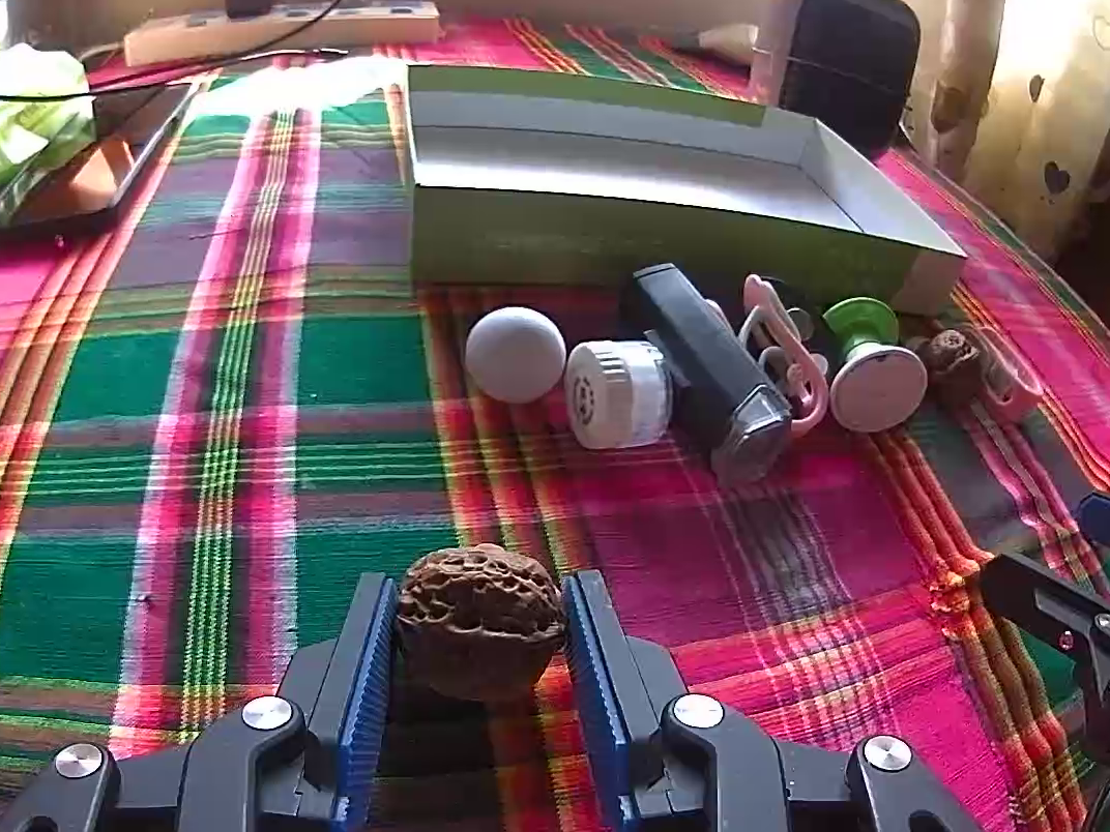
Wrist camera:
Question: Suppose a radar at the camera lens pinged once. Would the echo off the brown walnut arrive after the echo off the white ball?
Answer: no

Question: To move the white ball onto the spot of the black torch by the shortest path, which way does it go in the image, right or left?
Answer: right

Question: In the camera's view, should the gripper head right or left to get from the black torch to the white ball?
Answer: left

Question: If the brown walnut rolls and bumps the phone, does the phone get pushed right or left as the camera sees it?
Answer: left

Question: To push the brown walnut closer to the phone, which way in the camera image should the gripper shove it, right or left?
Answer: left

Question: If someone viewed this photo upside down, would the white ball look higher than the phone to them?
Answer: yes

